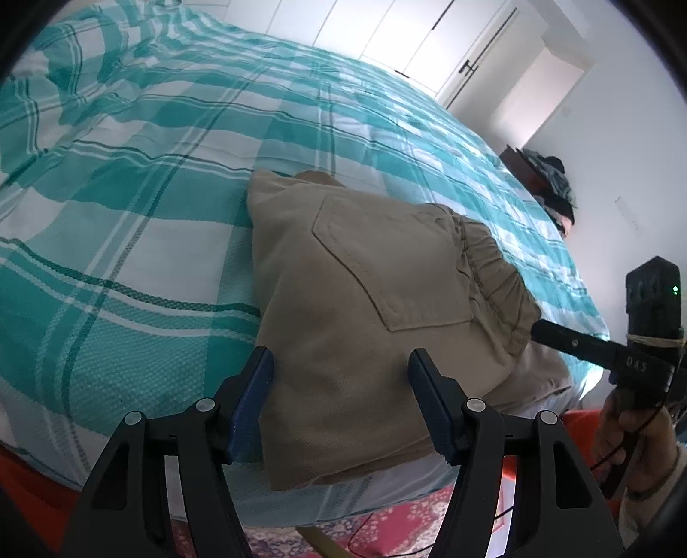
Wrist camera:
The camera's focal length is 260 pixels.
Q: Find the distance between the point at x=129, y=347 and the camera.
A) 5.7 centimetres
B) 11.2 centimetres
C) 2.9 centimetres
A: B
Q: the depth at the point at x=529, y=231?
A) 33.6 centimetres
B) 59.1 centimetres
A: B
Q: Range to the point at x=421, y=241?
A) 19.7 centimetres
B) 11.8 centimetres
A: A
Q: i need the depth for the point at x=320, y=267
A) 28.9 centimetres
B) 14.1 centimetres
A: B
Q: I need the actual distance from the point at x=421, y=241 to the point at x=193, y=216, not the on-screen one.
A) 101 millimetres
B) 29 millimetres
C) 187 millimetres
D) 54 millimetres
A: C
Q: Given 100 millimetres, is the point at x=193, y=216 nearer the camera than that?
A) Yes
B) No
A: B
